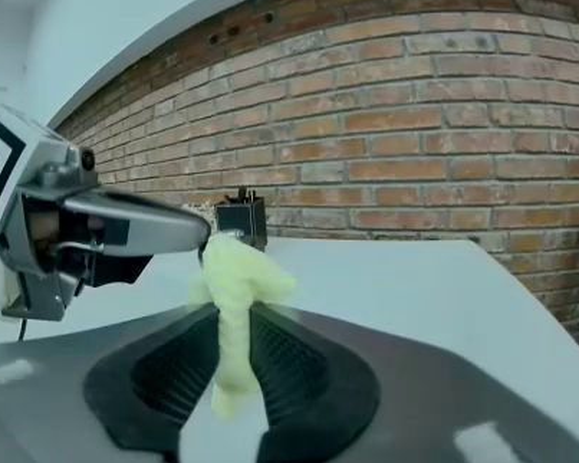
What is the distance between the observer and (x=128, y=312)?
0.901ft

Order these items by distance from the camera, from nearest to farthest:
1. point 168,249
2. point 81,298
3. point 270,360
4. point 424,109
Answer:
point 270,360 → point 168,249 → point 81,298 → point 424,109

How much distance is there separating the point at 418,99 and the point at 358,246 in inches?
14.66

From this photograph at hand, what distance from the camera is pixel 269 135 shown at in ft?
1.883

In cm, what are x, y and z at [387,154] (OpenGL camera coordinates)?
(24.3, 17.7, -50.8)

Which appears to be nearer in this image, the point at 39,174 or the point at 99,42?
the point at 39,174

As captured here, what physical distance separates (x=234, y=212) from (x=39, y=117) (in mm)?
1976

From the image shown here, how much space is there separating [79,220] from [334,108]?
56.6cm

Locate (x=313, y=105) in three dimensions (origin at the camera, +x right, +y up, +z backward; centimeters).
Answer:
(7.6, 32.0, -51.6)

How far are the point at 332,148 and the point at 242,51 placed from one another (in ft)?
1.327

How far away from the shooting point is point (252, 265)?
11.3cm

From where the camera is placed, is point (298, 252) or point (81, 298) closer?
point (81, 298)

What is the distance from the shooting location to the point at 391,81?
0.448 meters

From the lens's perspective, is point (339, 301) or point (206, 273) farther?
point (339, 301)

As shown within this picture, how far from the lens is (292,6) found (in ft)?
1.407

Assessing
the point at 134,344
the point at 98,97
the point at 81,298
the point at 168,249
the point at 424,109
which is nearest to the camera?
the point at 134,344

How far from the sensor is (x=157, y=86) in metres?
0.624

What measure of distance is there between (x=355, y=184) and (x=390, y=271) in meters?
0.240

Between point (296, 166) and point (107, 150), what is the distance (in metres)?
1.009

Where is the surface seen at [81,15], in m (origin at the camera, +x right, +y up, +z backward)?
(-1.019, 1.119, -0.448)

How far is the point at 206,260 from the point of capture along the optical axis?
108 millimetres

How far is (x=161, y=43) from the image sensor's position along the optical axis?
1.679 ft

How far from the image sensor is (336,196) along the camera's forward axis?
1.888ft
